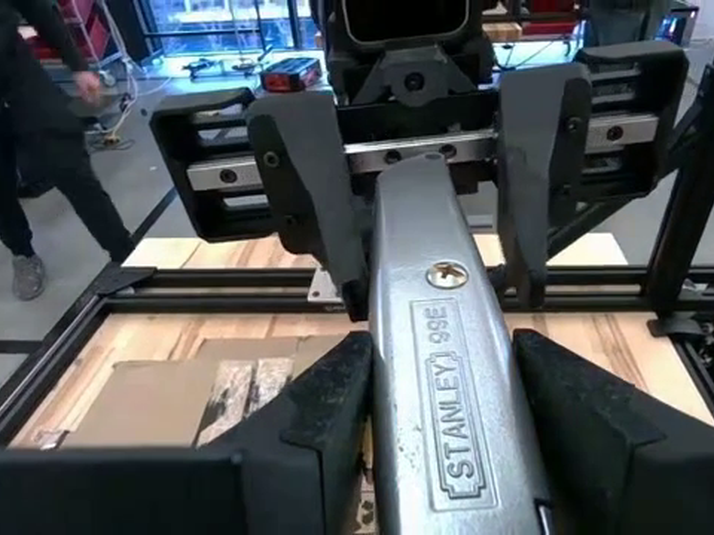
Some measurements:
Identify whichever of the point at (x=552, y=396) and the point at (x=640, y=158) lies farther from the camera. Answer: point at (x=640, y=158)
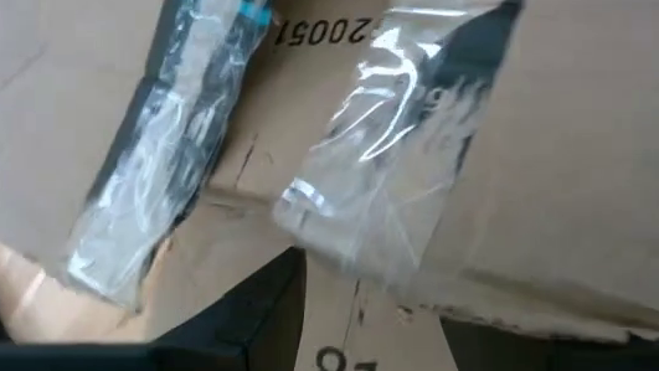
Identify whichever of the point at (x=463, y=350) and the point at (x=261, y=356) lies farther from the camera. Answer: point at (x=463, y=350)
